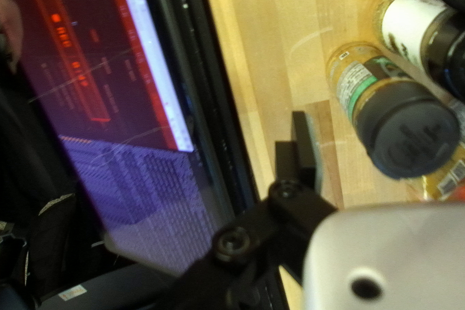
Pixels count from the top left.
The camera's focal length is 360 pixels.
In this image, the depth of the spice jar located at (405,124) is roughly 16.5 cm.
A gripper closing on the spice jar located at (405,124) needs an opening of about 4.0 cm.
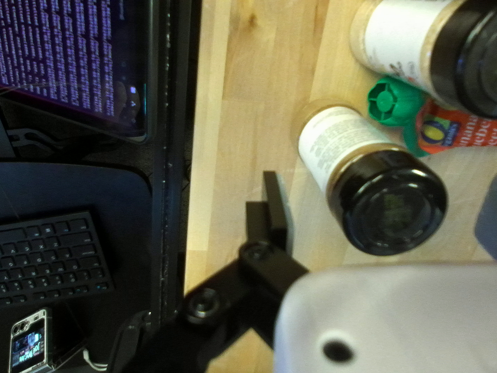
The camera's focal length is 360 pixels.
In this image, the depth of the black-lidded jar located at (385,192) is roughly 14.4 cm.
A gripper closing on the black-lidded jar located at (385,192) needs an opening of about 4.2 cm.
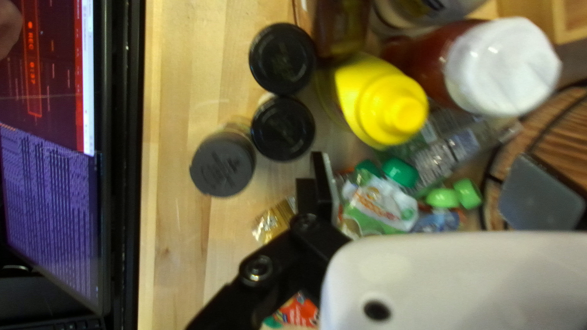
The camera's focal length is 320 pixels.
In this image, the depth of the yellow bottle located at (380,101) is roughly 18.2 cm.
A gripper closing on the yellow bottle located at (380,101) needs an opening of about 4.5 cm.
